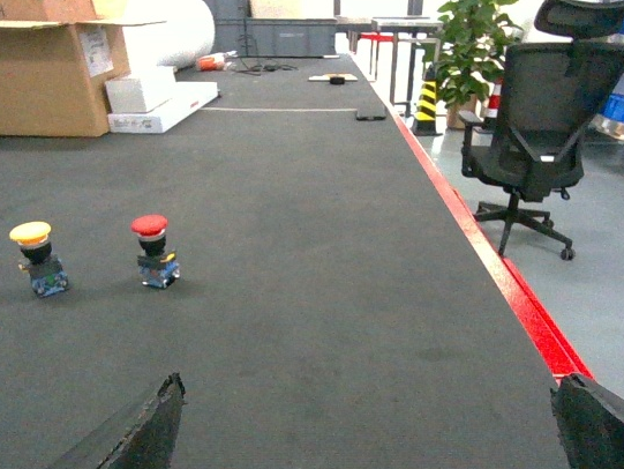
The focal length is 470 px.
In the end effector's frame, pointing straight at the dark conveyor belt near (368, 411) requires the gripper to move down.
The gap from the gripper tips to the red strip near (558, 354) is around 41.7 centimetres.
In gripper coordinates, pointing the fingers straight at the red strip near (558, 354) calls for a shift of 21.5 centimetres right and 21.6 centimetres down.
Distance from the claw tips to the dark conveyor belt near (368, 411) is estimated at 29.5 centimetres.
